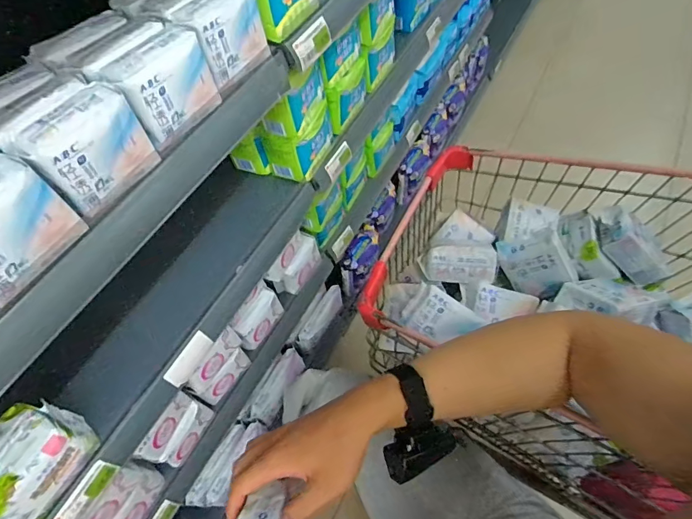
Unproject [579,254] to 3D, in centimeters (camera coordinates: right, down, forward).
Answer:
(35.9, -0.7, 63.6)

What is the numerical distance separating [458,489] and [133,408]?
45.9 centimetres

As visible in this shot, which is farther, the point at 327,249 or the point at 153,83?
the point at 327,249

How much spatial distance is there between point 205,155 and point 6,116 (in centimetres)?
18.4

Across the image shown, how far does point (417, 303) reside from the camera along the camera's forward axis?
0.57 metres

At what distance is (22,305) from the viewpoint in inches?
14.78

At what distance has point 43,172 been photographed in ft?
1.16

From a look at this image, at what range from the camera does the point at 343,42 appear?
70.4 cm

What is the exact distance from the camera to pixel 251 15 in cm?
48.5

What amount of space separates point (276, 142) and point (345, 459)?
50.1 centimetres

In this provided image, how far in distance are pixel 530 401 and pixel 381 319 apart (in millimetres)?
199

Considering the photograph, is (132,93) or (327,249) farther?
(327,249)

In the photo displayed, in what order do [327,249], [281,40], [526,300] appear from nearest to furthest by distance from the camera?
1. [281,40]
2. [526,300]
3. [327,249]

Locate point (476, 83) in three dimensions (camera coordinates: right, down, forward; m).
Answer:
(0.499, -0.671, 1.582)

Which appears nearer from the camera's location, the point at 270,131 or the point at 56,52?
the point at 56,52

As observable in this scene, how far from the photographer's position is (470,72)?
1.48 m

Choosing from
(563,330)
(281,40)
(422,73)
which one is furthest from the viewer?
(422,73)

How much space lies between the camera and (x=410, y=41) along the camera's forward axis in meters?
0.98

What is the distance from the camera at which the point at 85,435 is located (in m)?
0.51

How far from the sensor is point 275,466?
0.38 m

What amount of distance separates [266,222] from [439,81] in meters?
0.82

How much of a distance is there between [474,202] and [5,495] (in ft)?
2.53

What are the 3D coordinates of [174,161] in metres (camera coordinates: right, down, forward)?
(-0.193, -0.110, 0.465)
